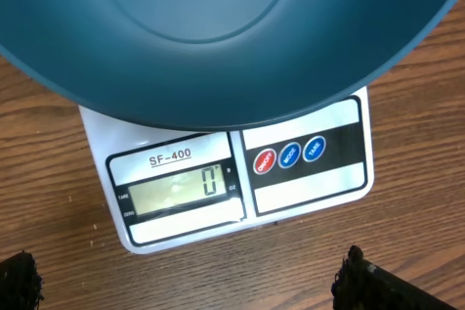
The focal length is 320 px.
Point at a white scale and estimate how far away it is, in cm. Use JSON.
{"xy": [198, 185], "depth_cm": 17.7}
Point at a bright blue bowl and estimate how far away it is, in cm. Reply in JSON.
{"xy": [179, 56], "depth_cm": 14.6}
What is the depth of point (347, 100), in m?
0.172
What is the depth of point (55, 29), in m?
0.116
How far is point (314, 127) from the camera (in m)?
0.174
